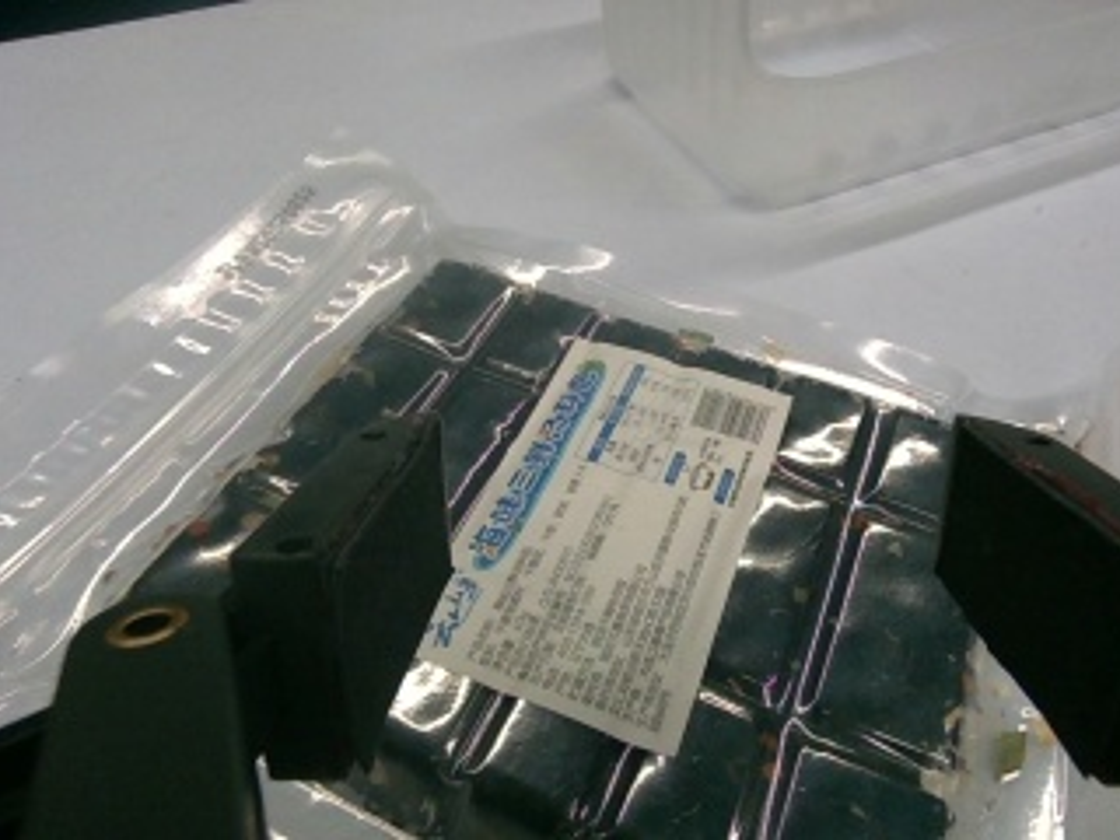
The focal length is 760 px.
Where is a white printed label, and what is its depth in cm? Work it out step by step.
Location: (600, 540)
Opposite edges: (480, 494), (733, 577)
Size in pixels = sqrt((733 - 480)^2 + (577 - 494)^2) = 266 px
True size: about 6.0 cm
Distance from the camera = focal length * true size / size in pixels = 760 * 6.0 / 266 = 17.1 cm
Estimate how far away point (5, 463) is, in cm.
20.0
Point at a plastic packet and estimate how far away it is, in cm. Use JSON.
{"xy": [351, 309], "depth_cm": 24.0}
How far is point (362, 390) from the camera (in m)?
0.20
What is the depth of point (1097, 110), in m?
0.32
